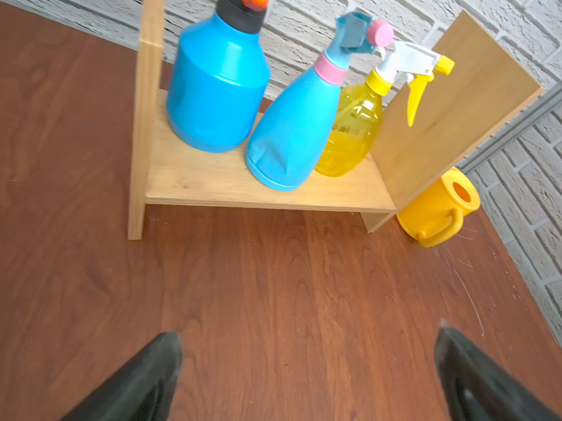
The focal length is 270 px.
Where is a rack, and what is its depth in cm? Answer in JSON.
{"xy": [475, 100], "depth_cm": 34.0}
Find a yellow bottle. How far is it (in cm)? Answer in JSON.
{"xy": [358, 117], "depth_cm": 33.5}
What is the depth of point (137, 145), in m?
0.205
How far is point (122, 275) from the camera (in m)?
0.277
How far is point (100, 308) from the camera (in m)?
0.255
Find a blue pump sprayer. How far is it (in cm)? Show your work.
Location: (288, 140)
Endpoints: (263, 183), (366, 14)
Size in pixels = √((366 − 263)² + (183 − 14)²) = 198 px
Actual size ≈ 19.1 cm
Distance = focal length × actual size / size in pixels = 270 × 19.1 / 198 = 26.0 cm
